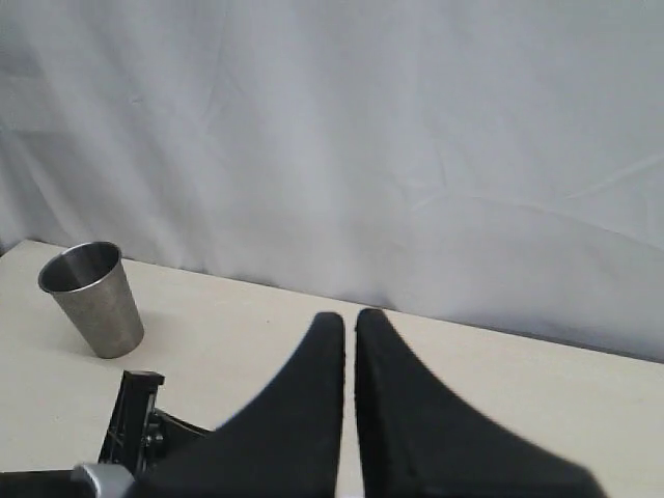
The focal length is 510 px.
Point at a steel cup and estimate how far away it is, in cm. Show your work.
Position in the image: (92, 299)
Opposite edges: (65, 251), (140, 340)
Size in the image = sqrt((140 - 65)^2 + (340 - 251)^2) = 116 px
Actual size: about 13.8 cm
Distance from the camera = focal length * actual size / size in the image = 510 * 13.8 / 116 = 60.7 cm
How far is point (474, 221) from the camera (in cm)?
53.4
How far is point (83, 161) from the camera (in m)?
0.685
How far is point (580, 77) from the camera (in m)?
0.428
